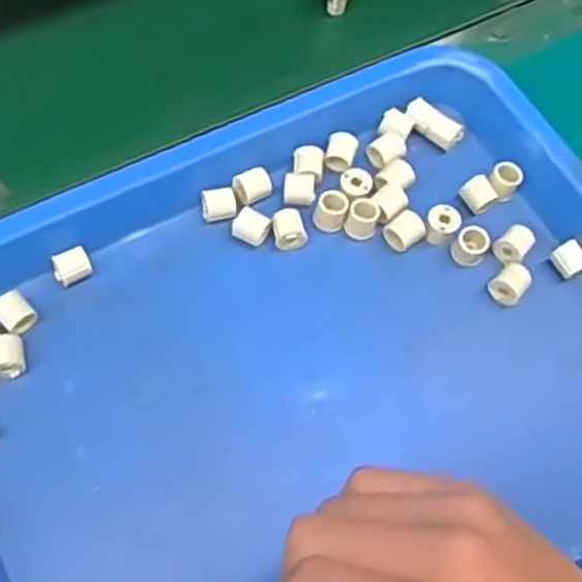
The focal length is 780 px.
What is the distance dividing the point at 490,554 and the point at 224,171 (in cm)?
31.4

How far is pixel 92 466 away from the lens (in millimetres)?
430

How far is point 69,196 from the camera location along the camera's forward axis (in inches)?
19.08

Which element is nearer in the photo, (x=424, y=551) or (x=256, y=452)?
(x=424, y=551)

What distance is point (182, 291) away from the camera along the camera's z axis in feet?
1.552

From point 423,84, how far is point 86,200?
0.788 ft

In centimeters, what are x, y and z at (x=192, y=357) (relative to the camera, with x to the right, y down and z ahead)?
(-5.9, 3.9, 46.0)

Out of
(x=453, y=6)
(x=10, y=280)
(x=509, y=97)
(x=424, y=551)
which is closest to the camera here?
(x=424, y=551)

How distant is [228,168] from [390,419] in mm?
186

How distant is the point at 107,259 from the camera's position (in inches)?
18.70

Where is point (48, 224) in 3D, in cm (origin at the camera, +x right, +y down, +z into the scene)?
(-14.7, -4.1, 46.3)

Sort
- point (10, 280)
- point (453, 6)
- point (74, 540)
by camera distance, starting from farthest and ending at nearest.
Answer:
point (453, 6) > point (10, 280) > point (74, 540)

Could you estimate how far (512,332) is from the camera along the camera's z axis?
1.586 ft

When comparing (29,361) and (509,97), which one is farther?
(509,97)

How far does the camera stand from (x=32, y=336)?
44.9 cm

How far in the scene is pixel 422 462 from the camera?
1.460ft

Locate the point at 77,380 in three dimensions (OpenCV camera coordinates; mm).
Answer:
(-125, 52, 448)

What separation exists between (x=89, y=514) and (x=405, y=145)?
0.987 feet

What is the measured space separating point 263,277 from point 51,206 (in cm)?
13.9

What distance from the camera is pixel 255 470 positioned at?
0.437m

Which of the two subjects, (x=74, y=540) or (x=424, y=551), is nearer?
(x=424, y=551)

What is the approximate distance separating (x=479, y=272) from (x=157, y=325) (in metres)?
0.204

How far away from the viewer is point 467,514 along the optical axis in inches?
10.03
